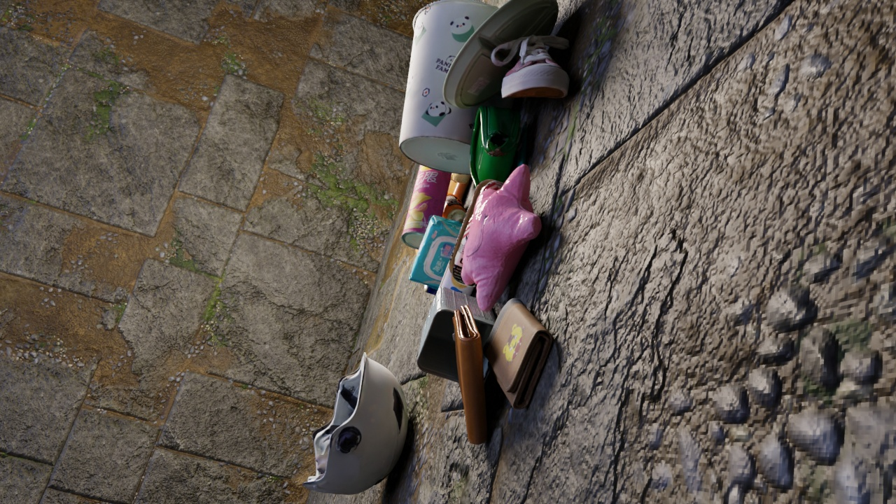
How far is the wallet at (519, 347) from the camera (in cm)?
69.0
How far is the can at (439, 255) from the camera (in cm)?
120.9
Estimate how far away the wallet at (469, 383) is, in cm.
75.4
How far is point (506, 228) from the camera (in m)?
0.809
